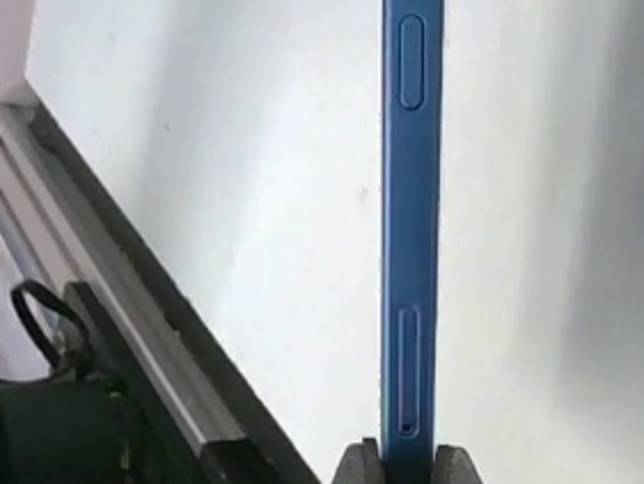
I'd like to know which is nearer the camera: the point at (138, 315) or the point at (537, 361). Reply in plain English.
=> Between the point at (138, 315) and the point at (537, 361), the one closer to the camera is the point at (537, 361).
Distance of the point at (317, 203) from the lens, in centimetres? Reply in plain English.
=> The distance from the camera to the point at (317, 203) is 31.7 cm.
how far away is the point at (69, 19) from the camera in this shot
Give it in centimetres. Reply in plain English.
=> From the look of it, the point at (69, 19) is 52.9 cm from the camera.
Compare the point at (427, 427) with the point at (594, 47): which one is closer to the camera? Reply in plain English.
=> Of the point at (427, 427) and the point at (594, 47), the camera is closer to the point at (427, 427).
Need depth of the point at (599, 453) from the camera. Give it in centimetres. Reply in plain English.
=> Measured from the camera, the point at (599, 453) is 20.8 cm away.
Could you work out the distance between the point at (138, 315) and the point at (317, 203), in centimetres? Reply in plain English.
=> The straight-line distance between the point at (138, 315) and the point at (317, 203) is 16.7 cm.
